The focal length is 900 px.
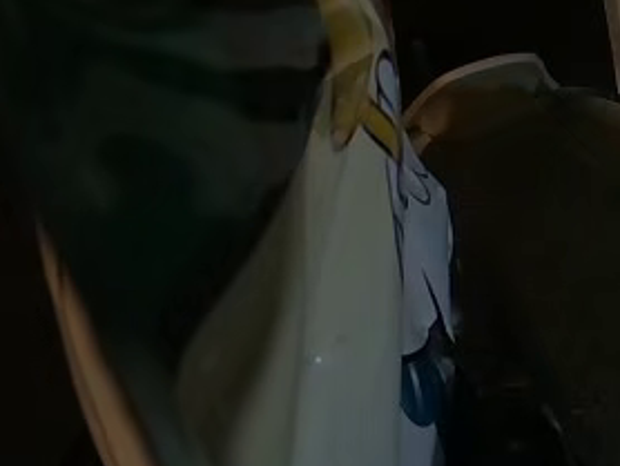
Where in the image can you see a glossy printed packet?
(273, 277)

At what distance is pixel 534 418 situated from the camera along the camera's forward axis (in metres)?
0.087

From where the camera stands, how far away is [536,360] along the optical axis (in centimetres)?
12.8

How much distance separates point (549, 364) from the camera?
127 mm

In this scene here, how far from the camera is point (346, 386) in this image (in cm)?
7.5

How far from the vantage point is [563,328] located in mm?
135

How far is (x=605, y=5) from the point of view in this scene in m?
0.526
